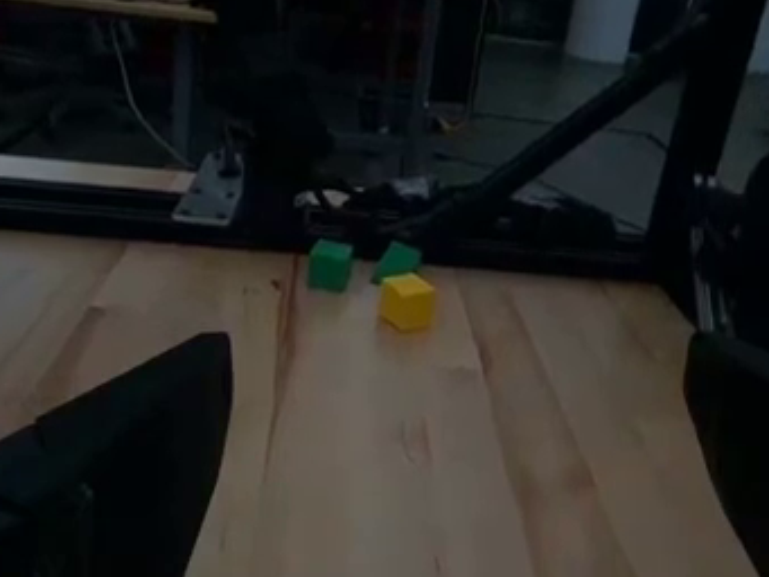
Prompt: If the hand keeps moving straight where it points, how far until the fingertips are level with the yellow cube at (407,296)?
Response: 398mm

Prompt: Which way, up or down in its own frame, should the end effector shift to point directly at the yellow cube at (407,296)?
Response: down

